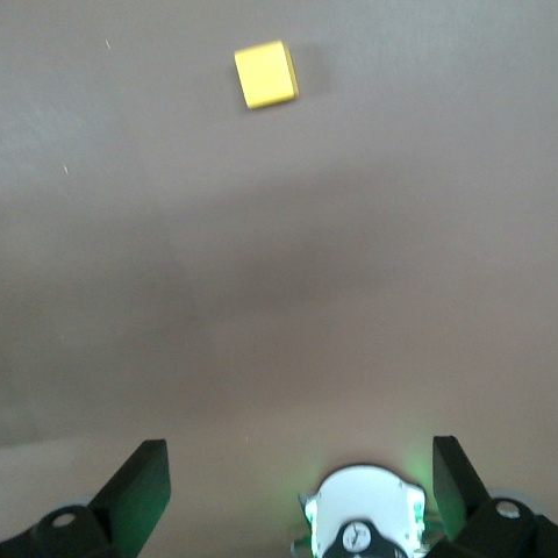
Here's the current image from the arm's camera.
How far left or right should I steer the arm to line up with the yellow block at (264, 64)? Left 5.2 cm.
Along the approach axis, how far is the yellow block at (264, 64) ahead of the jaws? 30.9 cm.
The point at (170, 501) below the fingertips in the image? Yes.
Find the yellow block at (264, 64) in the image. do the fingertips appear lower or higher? Lower.
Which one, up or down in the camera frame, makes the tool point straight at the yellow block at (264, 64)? Up.
